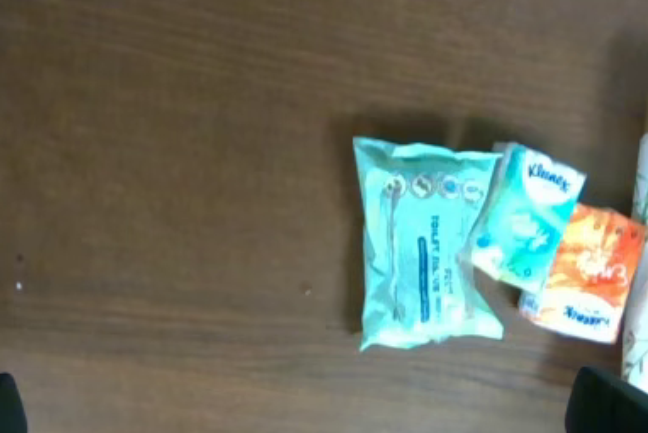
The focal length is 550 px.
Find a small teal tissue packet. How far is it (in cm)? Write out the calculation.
Pixel: (424, 182)
Edges: (426, 146), (432, 339)
Size in the image = √((432 - 426)² + (339 - 146)²) = 193 px
True size ≈ 11.0 cm
Depth = focal length · true size / size in the image = 550 · 11.0 / 193 = 31.3 cm
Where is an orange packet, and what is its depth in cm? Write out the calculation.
Pixel: (579, 304)
Edges: (564, 333), (601, 210)
Size in the image = √((601 - 564)² + (333 - 210)²) = 128 px
True size ≈ 7.6 cm
Depth = focal length · true size / size in the image = 550 · 7.6 / 128 = 32.7 cm
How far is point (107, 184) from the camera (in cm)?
31.8
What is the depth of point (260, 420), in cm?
33.2
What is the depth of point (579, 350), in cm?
35.3
